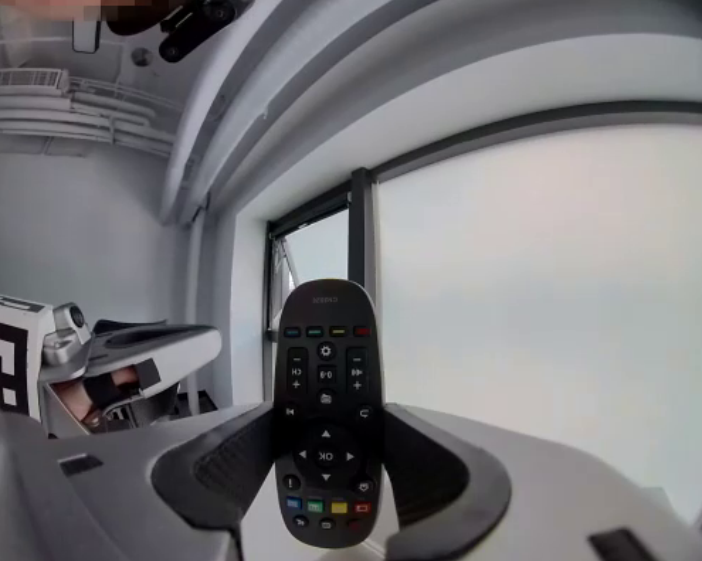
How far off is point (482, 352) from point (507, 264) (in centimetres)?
30.3

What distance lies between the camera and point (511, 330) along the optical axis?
60.3 cm

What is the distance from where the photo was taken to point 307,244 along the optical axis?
1.43 metres

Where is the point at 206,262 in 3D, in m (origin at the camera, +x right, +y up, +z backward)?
(-1.348, 0.192, -1.755)

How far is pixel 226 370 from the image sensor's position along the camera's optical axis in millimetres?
1323

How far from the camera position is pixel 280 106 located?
0.82m

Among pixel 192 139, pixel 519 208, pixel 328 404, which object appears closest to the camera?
pixel 328 404

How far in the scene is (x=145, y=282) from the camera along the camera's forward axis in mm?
1544

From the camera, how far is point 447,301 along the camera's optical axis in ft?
2.48

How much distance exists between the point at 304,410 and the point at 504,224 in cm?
81.6

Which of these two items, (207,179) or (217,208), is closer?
(207,179)

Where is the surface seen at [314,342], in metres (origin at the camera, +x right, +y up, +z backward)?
(-0.019, -0.032, -0.106)

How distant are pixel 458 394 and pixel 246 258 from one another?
146.5 cm

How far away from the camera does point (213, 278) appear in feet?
5.63

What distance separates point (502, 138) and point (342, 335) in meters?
0.94

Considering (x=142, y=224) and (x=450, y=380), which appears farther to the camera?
(x=142, y=224)

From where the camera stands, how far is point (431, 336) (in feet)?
2.55

